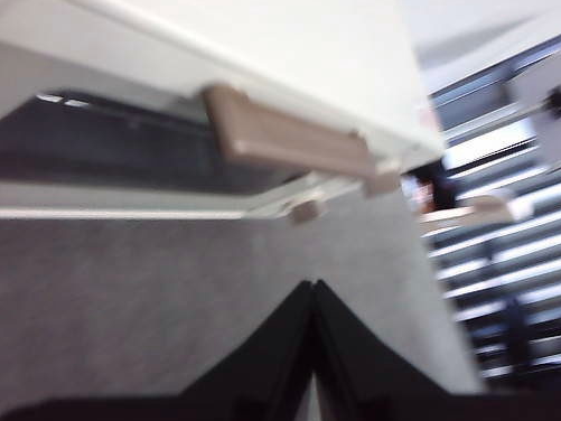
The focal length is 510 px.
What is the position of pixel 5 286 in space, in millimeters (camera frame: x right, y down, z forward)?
(-153, 42, 297)

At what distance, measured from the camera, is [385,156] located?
35.9 cm

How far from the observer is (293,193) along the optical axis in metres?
0.407

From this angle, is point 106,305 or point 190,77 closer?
point 190,77

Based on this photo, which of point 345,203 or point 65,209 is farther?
point 345,203

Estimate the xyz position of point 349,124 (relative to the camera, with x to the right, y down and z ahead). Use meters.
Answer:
(0.037, -0.046, 0.269)

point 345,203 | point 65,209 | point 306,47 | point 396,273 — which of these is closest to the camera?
point 306,47

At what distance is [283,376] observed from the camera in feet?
0.281

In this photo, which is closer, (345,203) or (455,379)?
(345,203)

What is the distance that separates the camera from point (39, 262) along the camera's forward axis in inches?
12.54

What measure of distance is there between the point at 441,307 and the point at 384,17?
65.5cm

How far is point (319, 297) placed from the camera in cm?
11.8

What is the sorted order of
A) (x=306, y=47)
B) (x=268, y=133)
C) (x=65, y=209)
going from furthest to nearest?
(x=65, y=209), (x=306, y=47), (x=268, y=133)

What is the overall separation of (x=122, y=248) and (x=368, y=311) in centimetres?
38.2

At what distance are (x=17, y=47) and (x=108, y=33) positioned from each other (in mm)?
23

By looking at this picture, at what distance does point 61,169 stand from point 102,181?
0.031m

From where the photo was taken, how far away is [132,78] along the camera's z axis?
16.8cm

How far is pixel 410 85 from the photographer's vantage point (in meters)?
0.369

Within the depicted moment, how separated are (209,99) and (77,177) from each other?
0.101 meters

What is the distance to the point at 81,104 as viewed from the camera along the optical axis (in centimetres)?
17.8

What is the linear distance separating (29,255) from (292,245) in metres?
0.297

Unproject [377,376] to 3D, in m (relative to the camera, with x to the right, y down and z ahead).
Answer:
(0.016, 0.027, 0.083)

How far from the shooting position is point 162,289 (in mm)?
390
